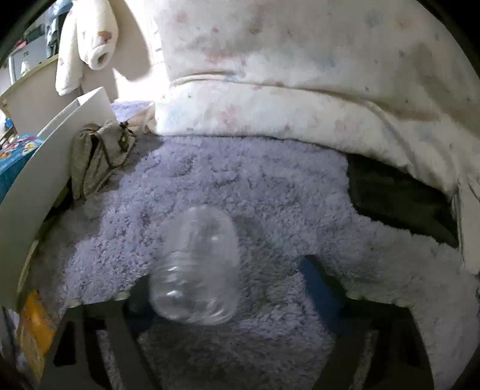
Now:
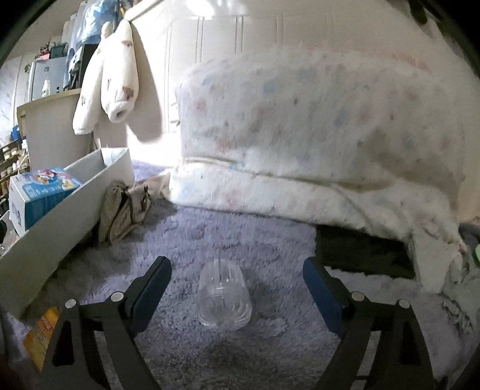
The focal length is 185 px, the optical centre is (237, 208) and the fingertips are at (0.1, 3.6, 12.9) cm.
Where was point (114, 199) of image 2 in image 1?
[83, 145]
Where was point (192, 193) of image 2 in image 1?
[179, 118]
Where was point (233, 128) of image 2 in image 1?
[225, 32]
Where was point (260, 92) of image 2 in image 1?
out of view
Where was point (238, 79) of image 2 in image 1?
out of view
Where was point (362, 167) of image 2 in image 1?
[405, 86]
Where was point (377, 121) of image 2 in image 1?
[422, 33]
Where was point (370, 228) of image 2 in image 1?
[414, 169]
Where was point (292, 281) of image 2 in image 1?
[317, 243]
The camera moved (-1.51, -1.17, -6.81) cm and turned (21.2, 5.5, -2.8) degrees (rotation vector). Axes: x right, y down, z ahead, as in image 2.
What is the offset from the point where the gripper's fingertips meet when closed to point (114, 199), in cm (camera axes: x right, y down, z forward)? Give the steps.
Match in image 1: (83, 145)
Lens distortion: too large to triangulate
Estimated depth ≈ 21.4 cm
Right of the camera ≈ -17.0 cm
Down from the camera ≈ -1.3 cm
From the fingertips = (right, down, depth) - fingertips = (-17.0, -1.3, 21.4) - (0.1, 3.6, 12.9) = (-17.1, -4.9, 8.5) cm
Between the fingers? no
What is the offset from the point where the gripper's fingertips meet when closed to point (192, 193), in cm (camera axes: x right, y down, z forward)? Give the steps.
Match in image 1: (179, 118)
Lens distortion: too large to triangulate
Estimated depth ≈ 28.5 cm
Right of the camera ≈ -7.1 cm
Down from the camera ≈ -2.4 cm
From the fingertips = (right, down, depth) - fingertips = (-7.1, -2.4, 28.5) - (0.1, 3.6, 12.9) = (-7.2, -6.0, 15.6) cm
Between the fingers? no
